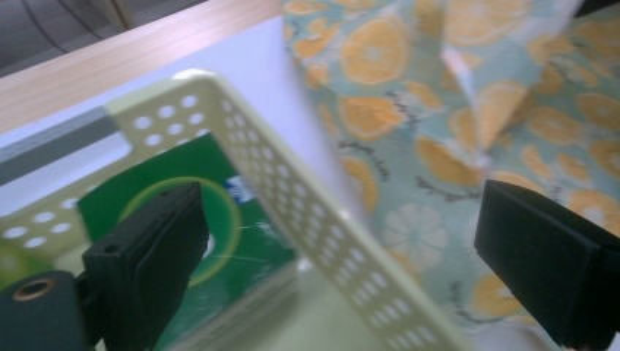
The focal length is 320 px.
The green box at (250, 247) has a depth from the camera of 0.142 meters.
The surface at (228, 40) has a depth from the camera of 0.332 meters.
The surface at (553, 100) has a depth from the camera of 0.305 meters.
